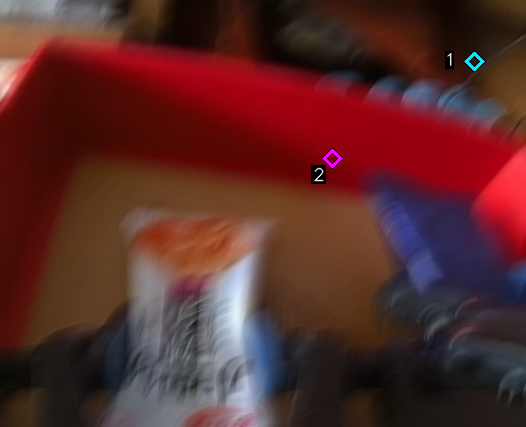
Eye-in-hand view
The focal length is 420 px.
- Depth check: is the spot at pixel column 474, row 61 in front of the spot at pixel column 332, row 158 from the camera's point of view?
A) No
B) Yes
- A
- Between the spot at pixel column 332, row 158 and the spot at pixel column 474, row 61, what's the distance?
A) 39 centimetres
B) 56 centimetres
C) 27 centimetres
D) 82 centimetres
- A
